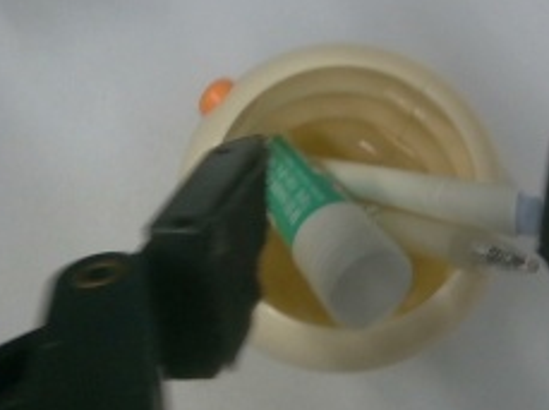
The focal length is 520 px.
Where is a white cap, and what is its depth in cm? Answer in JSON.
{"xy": [353, 262], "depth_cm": 13.2}
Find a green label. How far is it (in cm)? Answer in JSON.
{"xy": [300, 188], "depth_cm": 15.5}
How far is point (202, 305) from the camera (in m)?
0.07
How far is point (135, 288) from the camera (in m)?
0.06
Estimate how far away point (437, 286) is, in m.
0.15
